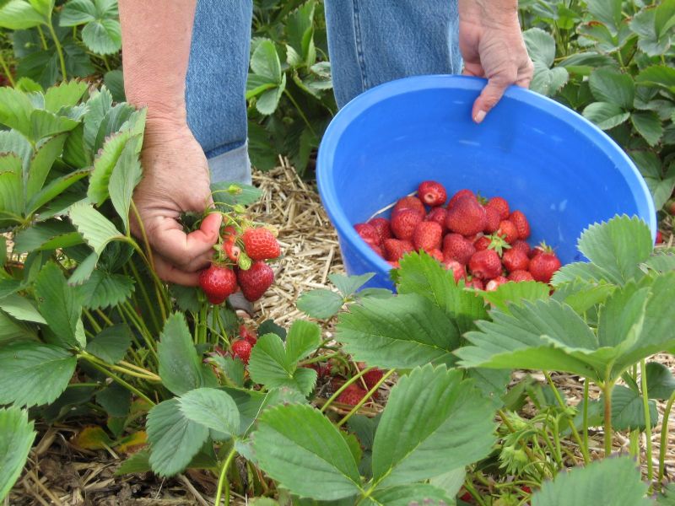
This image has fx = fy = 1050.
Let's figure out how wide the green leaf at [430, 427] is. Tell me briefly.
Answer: 7.3 centimetres, roughly.
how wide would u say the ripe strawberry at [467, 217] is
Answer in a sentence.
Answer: I'd put it at 3.9 centimetres.
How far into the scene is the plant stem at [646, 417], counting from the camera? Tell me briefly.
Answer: 63.0 centimetres or so.
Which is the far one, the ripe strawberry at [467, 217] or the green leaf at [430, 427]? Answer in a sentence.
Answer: The more distant is the ripe strawberry.
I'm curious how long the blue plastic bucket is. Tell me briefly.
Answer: About 32.7 centimetres.
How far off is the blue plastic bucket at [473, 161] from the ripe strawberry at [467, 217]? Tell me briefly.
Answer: 8.8 centimetres or so.
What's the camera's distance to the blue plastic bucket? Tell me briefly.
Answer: Around 113.4 centimetres.
